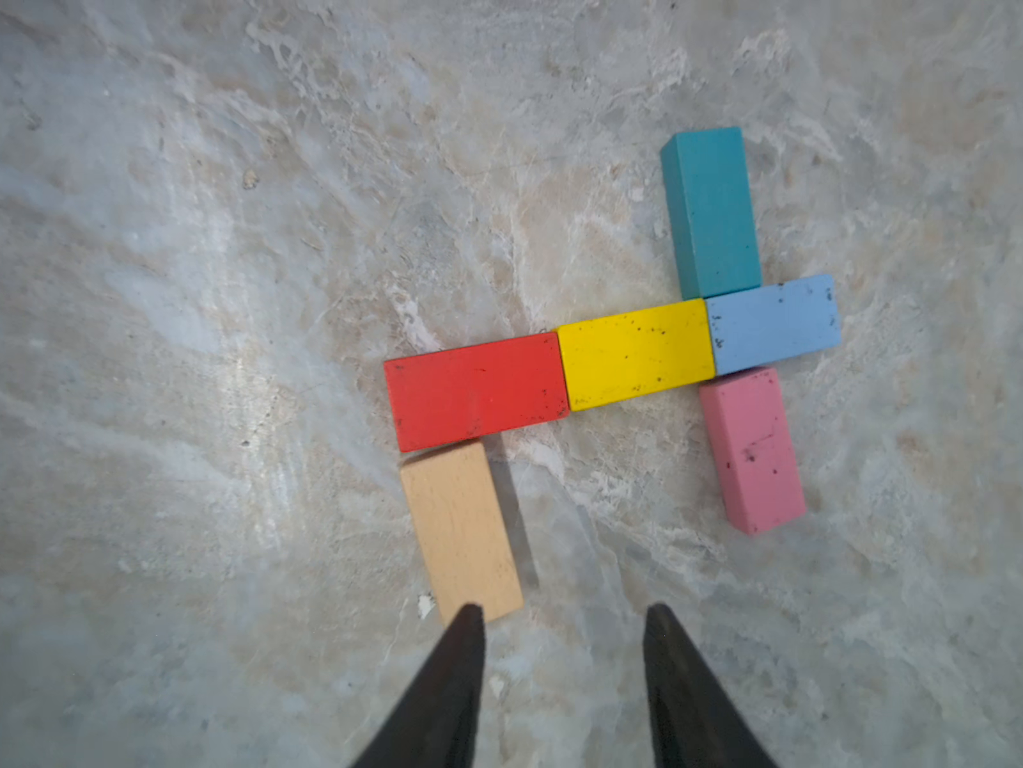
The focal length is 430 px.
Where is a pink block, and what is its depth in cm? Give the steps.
Location: (742, 401)
Endpoints: (736, 374), (771, 528)
Apparent span = sqrt((771 - 736)**2 + (528 - 374)**2) = 158 px
Actual span ~ 6.2 cm
Distance from the camera = focal length * actual span / apparent span = 430 * 6.2 / 158 = 16.9 cm
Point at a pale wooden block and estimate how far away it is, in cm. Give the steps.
Location: (448, 481)
Endpoints: (420, 547), (504, 524)
Apparent span = sqrt((504 - 420)**2 + (547 - 524)**2) = 87 px
Actual span ~ 2.9 cm
Distance from the camera = focal length * actual span / apparent span = 430 * 2.9 / 87 = 14.3 cm
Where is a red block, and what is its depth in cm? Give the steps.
Location: (477, 390)
Endpoints: (392, 407), (563, 375)
Apparent span = sqrt((563 - 392)**2 + (407 - 375)**2) = 174 px
Actual span ~ 5.9 cm
Distance from the camera = focal length * actual span / apparent span = 430 * 5.9 / 174 = 14.6 cm
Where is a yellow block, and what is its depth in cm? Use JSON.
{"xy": [635, 353], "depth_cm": 16.3}
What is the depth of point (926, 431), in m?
0.22
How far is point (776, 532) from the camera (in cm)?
19.8
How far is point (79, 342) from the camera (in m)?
0.14
